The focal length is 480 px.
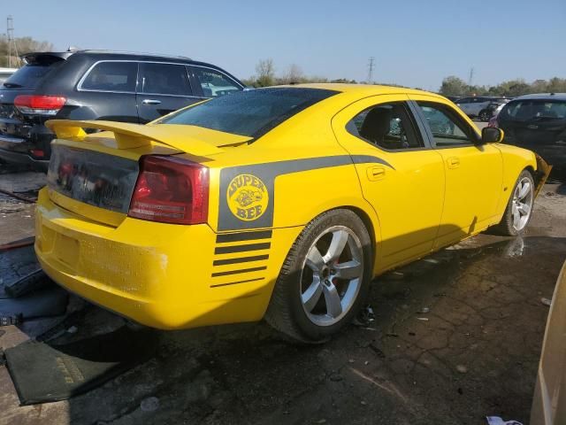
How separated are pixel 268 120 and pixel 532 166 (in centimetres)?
345

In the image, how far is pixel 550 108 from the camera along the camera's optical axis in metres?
8.16

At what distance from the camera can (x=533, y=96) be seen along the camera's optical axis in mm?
8656

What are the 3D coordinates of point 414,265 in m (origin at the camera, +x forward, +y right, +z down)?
(4.25, 1.15, 0.46)

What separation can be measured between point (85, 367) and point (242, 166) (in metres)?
1.36

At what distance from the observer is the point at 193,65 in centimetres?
678

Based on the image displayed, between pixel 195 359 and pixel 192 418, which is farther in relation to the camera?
pixel 195 359

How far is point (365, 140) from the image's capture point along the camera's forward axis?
122 inches

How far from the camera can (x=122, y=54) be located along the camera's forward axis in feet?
20.1

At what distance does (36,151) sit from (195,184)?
4.11 m

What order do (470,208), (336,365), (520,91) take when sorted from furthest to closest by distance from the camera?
(520,91), (470,208), (336,365)

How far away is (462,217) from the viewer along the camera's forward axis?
3914 millimetres

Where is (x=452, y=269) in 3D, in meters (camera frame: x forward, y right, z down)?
(4.15, 1.45, 0.49)

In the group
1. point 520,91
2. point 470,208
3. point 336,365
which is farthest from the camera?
point 520,91

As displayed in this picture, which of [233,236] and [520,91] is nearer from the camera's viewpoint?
[233,236]

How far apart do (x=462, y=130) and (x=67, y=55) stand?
15.0 feet

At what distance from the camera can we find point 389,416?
2275 millimetres

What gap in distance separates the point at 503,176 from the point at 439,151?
1.19 meters

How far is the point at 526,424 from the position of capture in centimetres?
223

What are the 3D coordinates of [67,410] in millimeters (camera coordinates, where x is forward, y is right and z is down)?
(2252, -1001, 918)

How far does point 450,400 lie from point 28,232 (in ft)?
13.8

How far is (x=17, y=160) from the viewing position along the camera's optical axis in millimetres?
5684

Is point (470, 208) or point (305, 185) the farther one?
point (470, 208)
